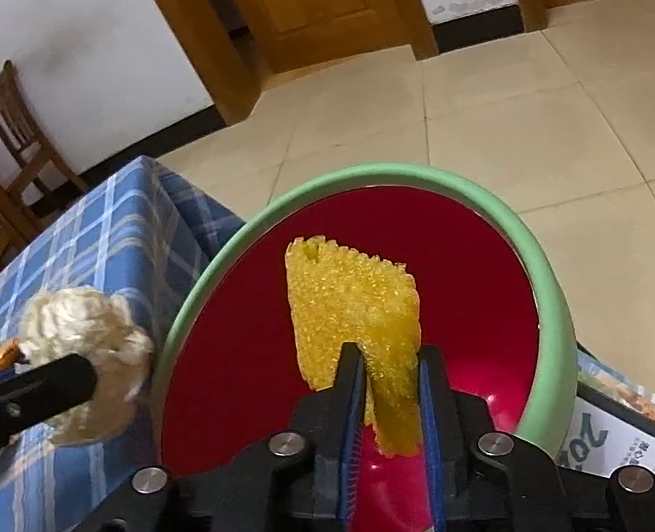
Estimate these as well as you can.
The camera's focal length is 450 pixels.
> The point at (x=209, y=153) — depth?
Depth: 187.0 cm.
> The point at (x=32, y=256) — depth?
Depth: 44.2 cm.
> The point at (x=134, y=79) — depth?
Depth: 183.2 cm.
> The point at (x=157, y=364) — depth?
Depth: 26.3 cm.
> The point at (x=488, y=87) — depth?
Depth: 128.4 cm.
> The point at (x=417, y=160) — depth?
Depth: 118.7 cm.
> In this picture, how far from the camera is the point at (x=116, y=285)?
About 29.2 cm from the camera.
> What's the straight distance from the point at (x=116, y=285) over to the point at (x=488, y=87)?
~131.9 cm
